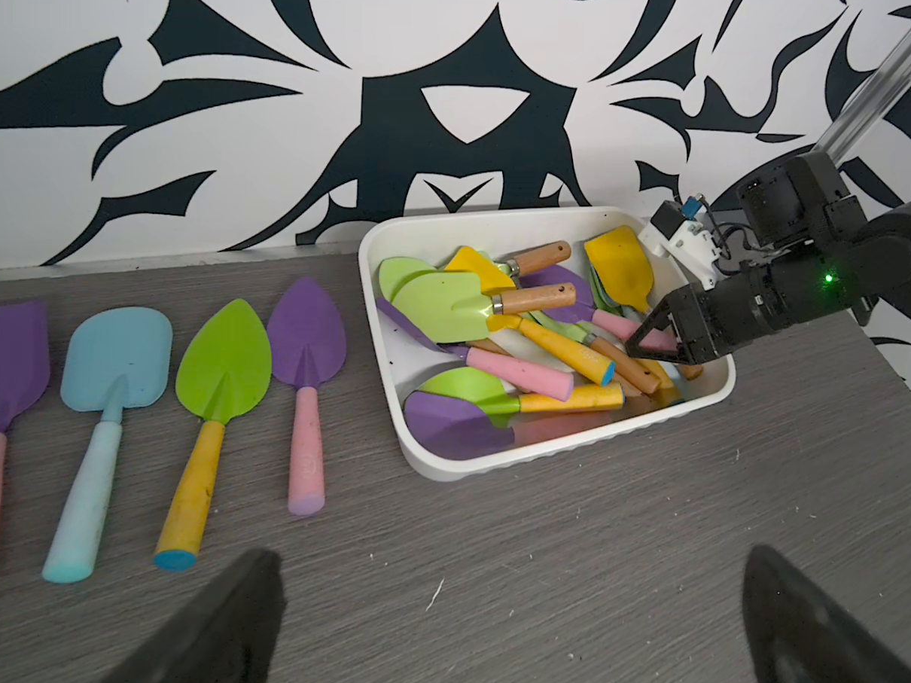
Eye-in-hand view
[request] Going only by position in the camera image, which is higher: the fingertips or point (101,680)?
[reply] In the camera image, the fingertips appear higher than point (101,680).
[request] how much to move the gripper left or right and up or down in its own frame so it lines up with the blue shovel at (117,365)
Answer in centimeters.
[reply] To center the blue shovel at (117,365) on the tool axis, the gripper moves 31.0cm left and 14.4cm down.
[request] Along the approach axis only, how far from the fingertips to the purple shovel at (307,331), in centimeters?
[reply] Depth-wise, along the approach, the purple shovel at (307,331) lies in front of the fingers by 35.2cm.
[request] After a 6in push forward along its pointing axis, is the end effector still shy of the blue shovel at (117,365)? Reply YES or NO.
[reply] YES
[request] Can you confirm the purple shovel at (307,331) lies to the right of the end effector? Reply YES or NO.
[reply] NO
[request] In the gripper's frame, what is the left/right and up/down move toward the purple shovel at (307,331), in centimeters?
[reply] The in-plane displacement from the gripper axis to the purple shovel at (307,331) amounts to 18.3cm left and 15.8cm down.
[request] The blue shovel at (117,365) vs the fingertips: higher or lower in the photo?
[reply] The blue shovel at (117,365) is higher in the photo.
